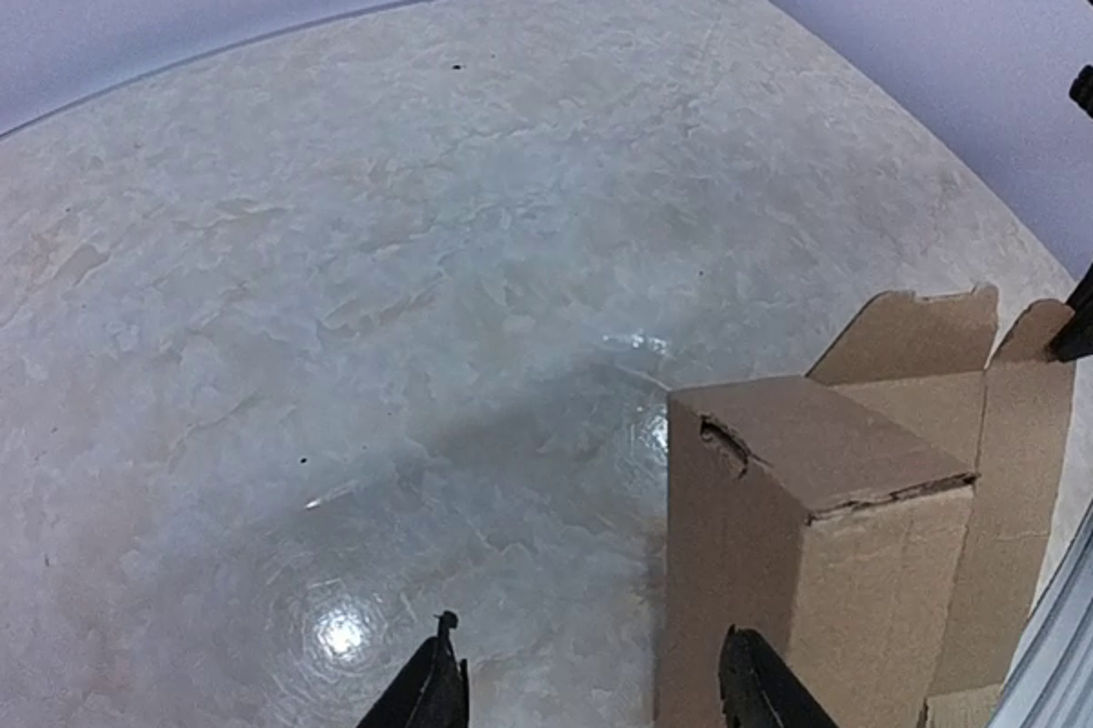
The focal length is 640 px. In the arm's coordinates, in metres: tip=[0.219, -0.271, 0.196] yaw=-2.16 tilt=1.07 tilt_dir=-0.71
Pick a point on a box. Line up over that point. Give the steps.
Box: at (833, 532)
Where the gripper would land: (499, 706)
Offset right in the picture ~ 0.059 m
Offset up in the picture ~ 0.027 m
Picture right, in the arm's axes = (cos(yaw), sin(yaw)) = (cos(-2.16), sin(-2.16)) = (-0.556, -0.831)
Picture up, in the arm's axes = (-sin(yaw), cos(yaw)) = (0.831, -0.556)
Move = offset right * picture right + offset up * picture up = 0.059 * (-0.556, -0.831) + 0.027 * (0.831, -0.556) = (-0.010, -0.064) m
Target = tip + move = (0.219, -0.271) + (-0.010, -0.064) = (0.209, -0.335) m
Distance to move = sqrt((-0.010)**2 + (-0.064)**2) = 0.065 m
Lined up before the move (within 0.02 m)? 0.065 >= 0.02, so no
